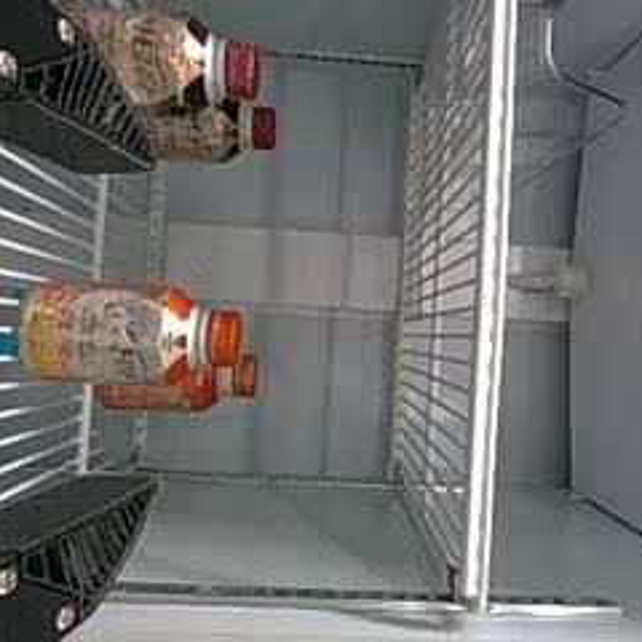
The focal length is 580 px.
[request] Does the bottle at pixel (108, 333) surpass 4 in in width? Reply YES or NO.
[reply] NO
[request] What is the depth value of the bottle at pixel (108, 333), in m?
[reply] 0.351 m
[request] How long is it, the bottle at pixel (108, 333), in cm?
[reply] 13.2 cm
